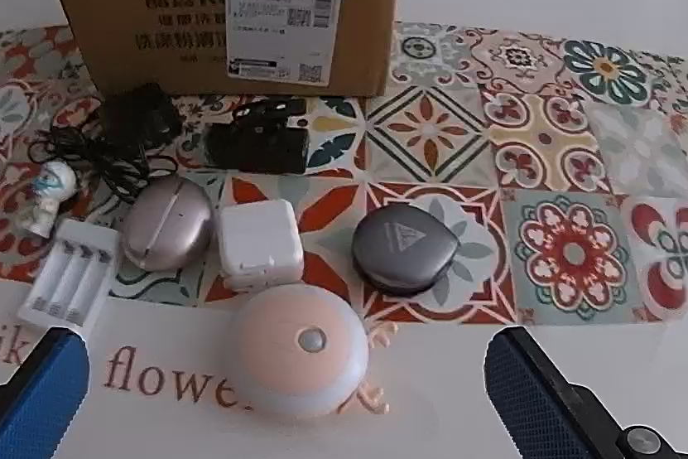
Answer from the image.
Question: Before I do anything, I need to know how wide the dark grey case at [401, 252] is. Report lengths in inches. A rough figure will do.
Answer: I'd estimate 2 inches.

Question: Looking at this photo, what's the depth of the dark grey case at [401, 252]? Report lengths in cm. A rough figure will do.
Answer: Somewhere near 27 centimetres.

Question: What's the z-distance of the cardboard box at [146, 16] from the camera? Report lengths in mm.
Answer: Maybe 334 millimetres.

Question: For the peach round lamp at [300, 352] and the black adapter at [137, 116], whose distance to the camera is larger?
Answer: That would be the black adapter.

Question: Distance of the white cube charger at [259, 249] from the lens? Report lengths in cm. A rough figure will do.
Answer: Estimated at 27 centimetres.

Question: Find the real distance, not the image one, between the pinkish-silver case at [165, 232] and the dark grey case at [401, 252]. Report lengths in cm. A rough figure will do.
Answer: Straight line: 13 centimetres.

